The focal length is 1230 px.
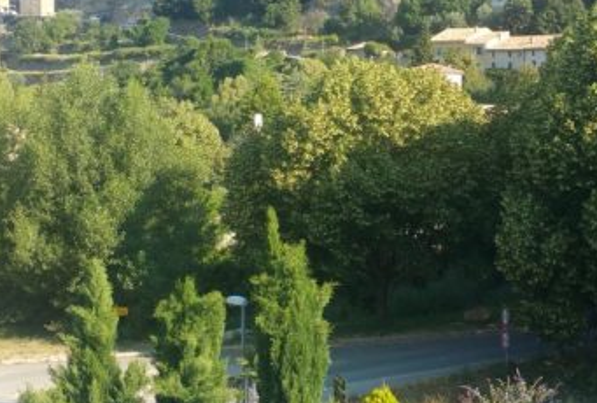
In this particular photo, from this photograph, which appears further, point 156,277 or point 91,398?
point 156,277

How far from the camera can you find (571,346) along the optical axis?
18.5 m

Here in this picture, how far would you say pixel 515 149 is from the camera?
19.0m

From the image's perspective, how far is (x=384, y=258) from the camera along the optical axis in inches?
875

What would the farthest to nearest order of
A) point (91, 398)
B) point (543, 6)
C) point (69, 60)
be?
point (69, 60) → point (543, 6) → point (91, 398)

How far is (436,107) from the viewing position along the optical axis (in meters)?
22.3

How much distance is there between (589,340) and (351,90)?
665 cm

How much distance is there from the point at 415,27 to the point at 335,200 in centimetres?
4721

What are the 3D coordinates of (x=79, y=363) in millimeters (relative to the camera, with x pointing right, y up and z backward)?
(-1721, -1281, -10122)

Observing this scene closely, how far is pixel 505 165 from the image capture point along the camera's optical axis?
2124 centimetres

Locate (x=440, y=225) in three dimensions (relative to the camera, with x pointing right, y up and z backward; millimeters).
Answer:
(2454, -412, -21271)

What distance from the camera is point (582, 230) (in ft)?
56.0

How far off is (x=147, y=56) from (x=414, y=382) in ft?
188

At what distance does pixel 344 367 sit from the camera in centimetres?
2009

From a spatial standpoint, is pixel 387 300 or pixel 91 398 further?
pixel 387 300

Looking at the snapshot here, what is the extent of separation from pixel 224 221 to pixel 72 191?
9.89 ft

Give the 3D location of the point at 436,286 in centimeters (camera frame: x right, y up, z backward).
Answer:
(267, -164, -2374)

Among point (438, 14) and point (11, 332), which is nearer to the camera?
point (11, 332)

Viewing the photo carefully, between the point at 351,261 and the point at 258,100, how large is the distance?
11.7 metres

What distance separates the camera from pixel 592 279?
17.1 meters

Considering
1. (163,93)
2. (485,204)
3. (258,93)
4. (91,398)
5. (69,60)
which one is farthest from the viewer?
(69,60)

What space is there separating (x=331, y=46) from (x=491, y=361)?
50125mm

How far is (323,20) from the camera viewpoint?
7715 cm
